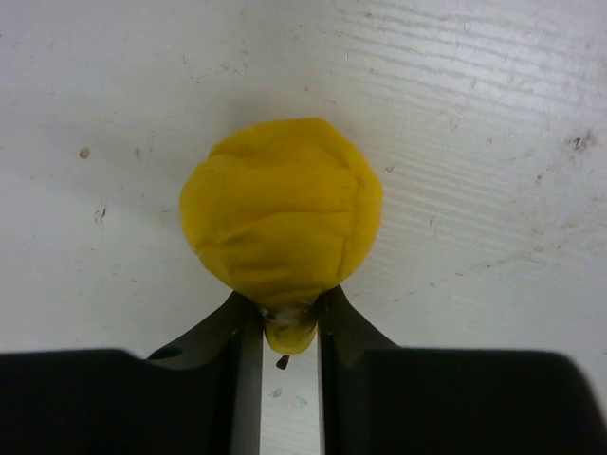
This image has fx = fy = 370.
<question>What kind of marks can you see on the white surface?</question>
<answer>Dark specks and scuffs</answer>
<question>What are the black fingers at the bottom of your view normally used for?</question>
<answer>They are used for gripping and holding objects.</answer>
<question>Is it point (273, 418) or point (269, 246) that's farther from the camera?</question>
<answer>The farther one is point (273, 418).</answer>
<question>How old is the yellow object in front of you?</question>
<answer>Can't tell from the photo</answer>
